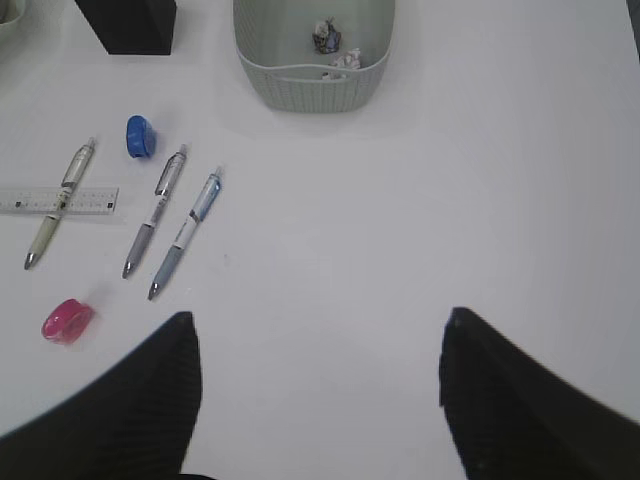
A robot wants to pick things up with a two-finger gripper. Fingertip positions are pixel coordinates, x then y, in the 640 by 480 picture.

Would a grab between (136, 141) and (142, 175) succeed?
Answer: No

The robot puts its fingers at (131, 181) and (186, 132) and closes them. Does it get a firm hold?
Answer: No

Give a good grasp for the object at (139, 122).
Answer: [[116, 169], [168, 118]]

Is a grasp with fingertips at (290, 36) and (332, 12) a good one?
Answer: No

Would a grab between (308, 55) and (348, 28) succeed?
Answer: Yes

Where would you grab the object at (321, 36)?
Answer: [[311, 52], [340, 28]]

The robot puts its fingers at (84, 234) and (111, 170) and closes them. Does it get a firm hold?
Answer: Yes

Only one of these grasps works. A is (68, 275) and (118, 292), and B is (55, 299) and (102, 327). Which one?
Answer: B

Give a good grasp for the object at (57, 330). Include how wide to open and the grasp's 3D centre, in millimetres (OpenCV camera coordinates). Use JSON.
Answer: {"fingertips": [[48, 311], [99, 331]], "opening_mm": 53, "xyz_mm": [-231, 94, 460]}

